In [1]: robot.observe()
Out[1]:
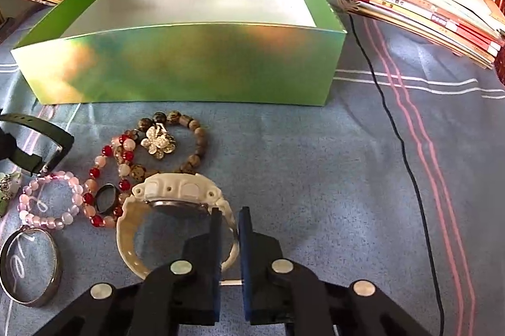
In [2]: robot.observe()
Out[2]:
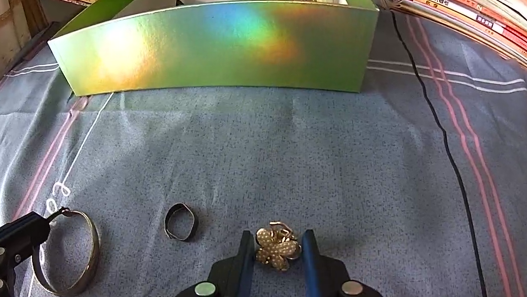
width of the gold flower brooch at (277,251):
0.9 inches
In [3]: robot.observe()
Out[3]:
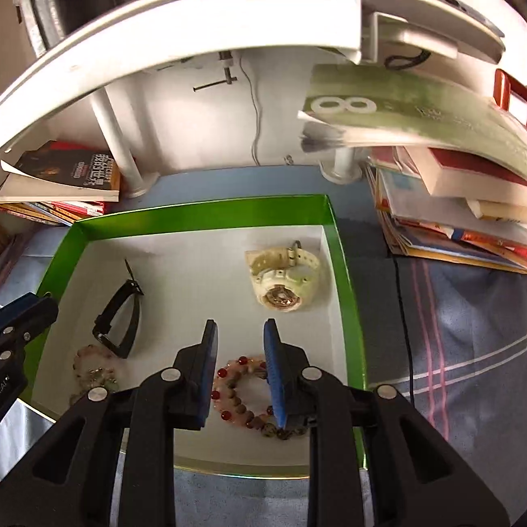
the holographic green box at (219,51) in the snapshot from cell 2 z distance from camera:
6.7 inches
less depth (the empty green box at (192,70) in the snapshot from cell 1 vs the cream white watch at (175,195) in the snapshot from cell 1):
The cream white watch
